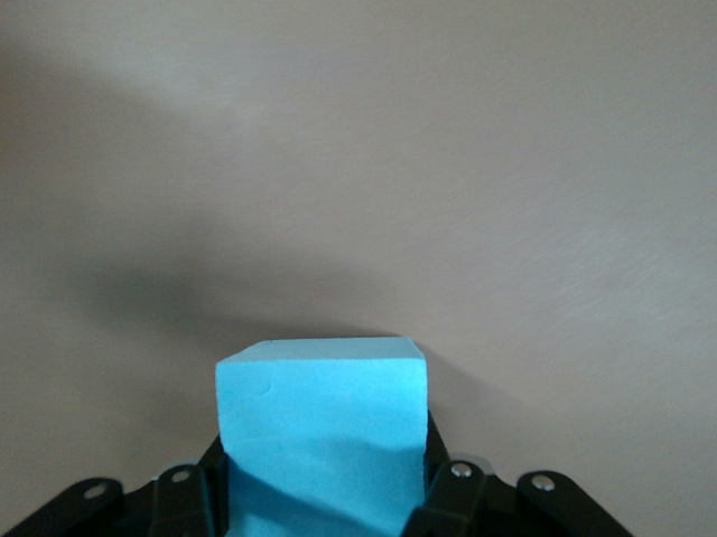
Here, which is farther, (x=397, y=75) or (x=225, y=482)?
(x=397, y=75)

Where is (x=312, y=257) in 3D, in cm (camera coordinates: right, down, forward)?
(-2.2, -0.6, 19.3)

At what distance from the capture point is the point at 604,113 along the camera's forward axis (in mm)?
182

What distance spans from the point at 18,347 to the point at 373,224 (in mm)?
181

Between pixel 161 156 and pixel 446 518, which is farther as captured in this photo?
pixel 161 156

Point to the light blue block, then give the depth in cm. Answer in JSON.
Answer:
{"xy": [323, 431], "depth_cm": 11.7}

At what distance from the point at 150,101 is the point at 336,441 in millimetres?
178

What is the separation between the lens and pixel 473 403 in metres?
0.184

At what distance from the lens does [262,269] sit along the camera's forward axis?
195mm

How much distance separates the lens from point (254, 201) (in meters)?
0.196

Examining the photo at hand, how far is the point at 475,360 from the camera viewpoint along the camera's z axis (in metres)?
0.184

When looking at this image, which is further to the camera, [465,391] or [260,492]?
[465,391]

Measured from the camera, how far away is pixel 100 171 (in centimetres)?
20.4

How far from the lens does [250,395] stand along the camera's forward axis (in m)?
0.118

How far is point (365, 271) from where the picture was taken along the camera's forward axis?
0.190 m

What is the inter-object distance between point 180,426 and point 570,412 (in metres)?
0.172

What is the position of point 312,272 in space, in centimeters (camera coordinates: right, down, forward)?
(-2.2, 0.1, 19.3)

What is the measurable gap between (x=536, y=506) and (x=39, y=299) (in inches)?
8.91
